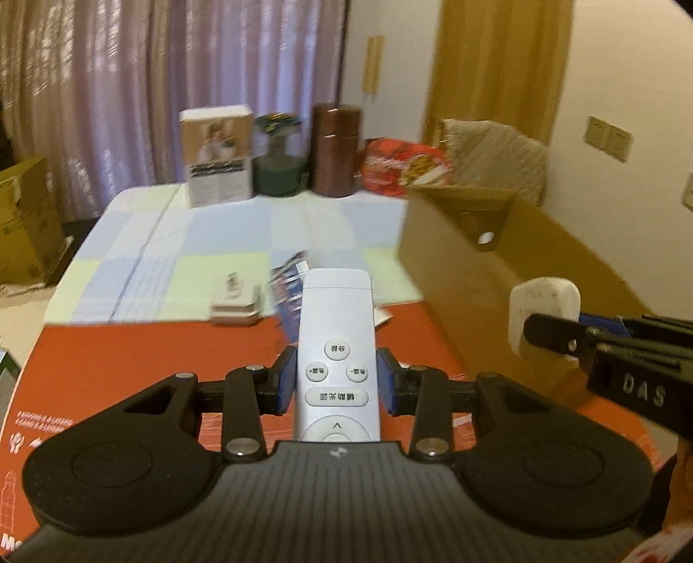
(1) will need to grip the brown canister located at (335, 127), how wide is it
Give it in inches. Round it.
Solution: 4 in, roughly.
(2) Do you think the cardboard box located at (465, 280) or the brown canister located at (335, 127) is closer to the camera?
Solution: That's the cardboard box.
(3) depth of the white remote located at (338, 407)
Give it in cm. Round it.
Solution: The white remote located at (338, 407) sits about 13 cm away.
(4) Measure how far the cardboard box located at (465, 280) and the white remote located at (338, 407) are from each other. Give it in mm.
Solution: About 256 mm, straight-line.
